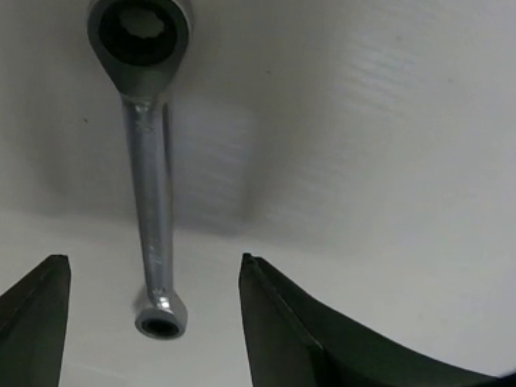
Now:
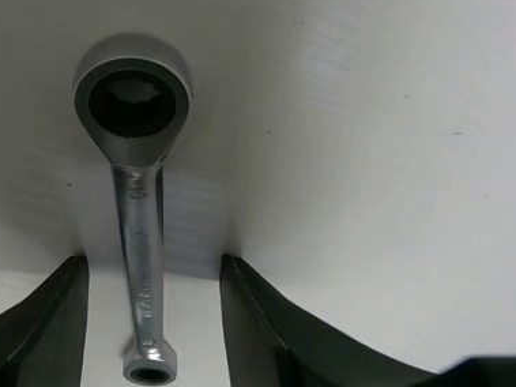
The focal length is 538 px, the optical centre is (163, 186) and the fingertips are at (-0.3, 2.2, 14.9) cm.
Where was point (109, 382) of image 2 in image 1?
[120, 334]
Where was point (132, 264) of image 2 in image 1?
[142, 206]
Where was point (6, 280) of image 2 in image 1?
[24, 221]
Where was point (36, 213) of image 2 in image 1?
[53, 150]
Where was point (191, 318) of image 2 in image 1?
[206, 281]
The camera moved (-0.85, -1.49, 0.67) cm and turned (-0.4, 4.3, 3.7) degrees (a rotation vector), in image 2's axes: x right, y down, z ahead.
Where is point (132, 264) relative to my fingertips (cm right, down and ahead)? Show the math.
Match in image 1: (142, 206)
Lens distortion: small
Without the rotation = (142, 206) rotated by (0.4, -4.3, -3.7) degrees = (103, 205)
Parallax in y = 205 - 264 = -59 px
Pixels from centre = 205 - 186 = 19 px
Depth = (focal length × move down - pixels from centre × move ahead) / parallax = (538 × (-1.49) - 19 × 0.67) / (-59) = (-801.62 - 12.73) / (-59) = -814.35 / (-59) = 13.8 cm
Right of the camera = (x - centre x) × depth / focal length = (132 - 163) × 13.8 / 538 = -0.8 cm
Down from the camera = (y - centre y) × depth / focal length = (264 - 186) × 13.8 / 538 = 2.0 cm
Offset = (right, down, depth) - fingertips = (-0.8, 2.0, 13.8) - (-0.3, 2.2, 14.9) = (-0.5, -0.2, -1.1) cm
If I closed now, would that point be between the fingertips? yes
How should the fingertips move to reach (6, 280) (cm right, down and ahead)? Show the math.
Match in image 1: (24, 221)
Lens distortion: small
Without the rotation = (24, 221) rotated by (0.4, -4.3, -3.7) degrees = (-17, 228)
Parallax in y = 228 - 280 = -52 px
Pixels from centre = 228 - 186 = 42 px
Depth = (focal length × move down - pixels from centre × move ahead) / parallax = (538 × (-1.49) - 42 × 0.67) / (-52) = (-801.62 - 28.14) / (-52) = -829.76 / (-52) = 16.0 cm
Right of the camera = (x - centre x) × depth / focal length = (6 - 163) × 16.0 / 538 = -4.7 cm
Down from the camera = (y - centre y) × depth / focal length = (280 - 186) × 16.0 / 538 = 2.8 cm
Offset = (right, down, depth) - fingertips = (-4.7, 2.8, 16.0) - (-0.3, 2.2, 14.9) = (-4.4, 0.6, 1.1) cm
If I closed now, would that point be between the fingertips? maybe
